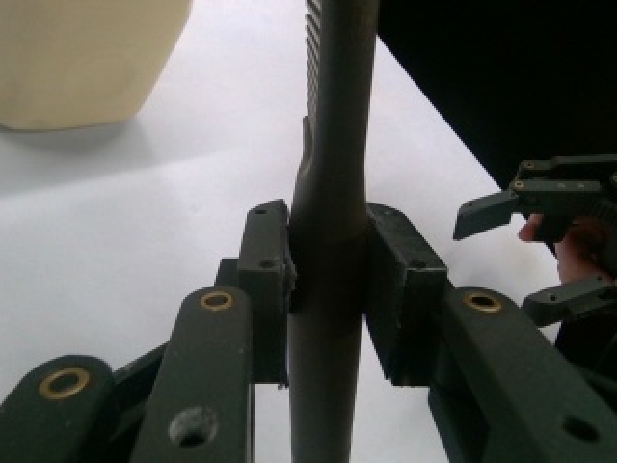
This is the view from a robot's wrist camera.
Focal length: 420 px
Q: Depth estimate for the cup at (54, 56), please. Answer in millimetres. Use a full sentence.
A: The cup at (54, 56) appears at a camera distance of 154 millimetres.
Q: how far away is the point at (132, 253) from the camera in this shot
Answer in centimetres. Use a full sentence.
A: From the viewpoint of this photo, the point at (132, 253) is 19.4 centimetres away.
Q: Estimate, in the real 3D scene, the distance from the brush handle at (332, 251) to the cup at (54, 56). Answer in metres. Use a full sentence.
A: The straight-line distance between the brush handle at (332, 251) and the cup at (54, 56) is 0.141 metres.
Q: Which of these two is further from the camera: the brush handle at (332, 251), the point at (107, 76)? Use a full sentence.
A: Depth comparison of the brush handle at (332, 251) and the point at (107, 76): the farther is the point at (107, 76).
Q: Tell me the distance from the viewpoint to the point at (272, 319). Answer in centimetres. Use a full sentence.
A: The distance between the lens and the point at (272, 319) is 7.9 centimetres.
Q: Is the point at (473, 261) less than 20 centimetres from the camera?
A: No
